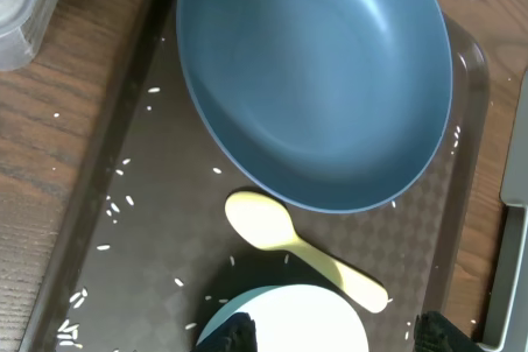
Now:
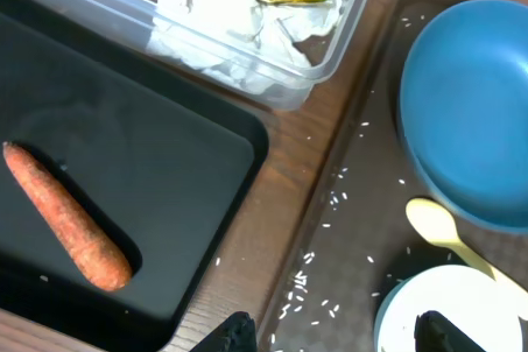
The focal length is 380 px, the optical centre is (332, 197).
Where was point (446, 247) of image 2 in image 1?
[282, 250]
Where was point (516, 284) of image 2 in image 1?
[364, 276]
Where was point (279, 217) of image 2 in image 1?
[15, 246]
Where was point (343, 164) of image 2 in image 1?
[122, 154]
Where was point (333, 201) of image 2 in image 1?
[112, 210]
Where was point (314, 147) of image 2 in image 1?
[68, 129]
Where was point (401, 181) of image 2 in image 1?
[216, 170]
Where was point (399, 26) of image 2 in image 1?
out of view
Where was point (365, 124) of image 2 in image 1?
[154, 90]
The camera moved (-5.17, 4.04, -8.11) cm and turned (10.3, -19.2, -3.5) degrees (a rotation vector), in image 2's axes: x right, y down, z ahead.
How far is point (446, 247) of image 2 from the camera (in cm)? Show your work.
Same point in image 1: (282, 250)
Lens distortion: small
With the camera's turn undone = (282, 250) rotated by (-10.3, 19.2, 3.5) degrees = (406, 325)
Disparity in y = 325 - 247 = 78 px
Pixels from centre = 325 - 197 = 128 px
Depth = (focal length · move down - pixels from centre · move ahead) / disparity = (380 · 4.04 - 128 · (-8.11)) / 78 = (1535.2 - (-1038.08)) / 78 = 2573.28 / 78 = 33.0 cm
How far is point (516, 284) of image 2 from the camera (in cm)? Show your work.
Same point in image 1: (364, 276)
Lens distortion: small
With the camera's turn undone = (364, 276) rotated by (-10.3, 19.2, 3.5) degrees = (500, 369)
Disparity in y = 369 - 284 = 85 px
Pixels from centre = 369 - 197 = 172 px
Depth = (focal length · move down - pixels from centre · move ahead) / disparity = (380 · 4.04 - 172 · (-8.11)) / 85 = (1535.2 - (-1394.92)) / 85 = 2930.12 / 85 = 34.5 cm
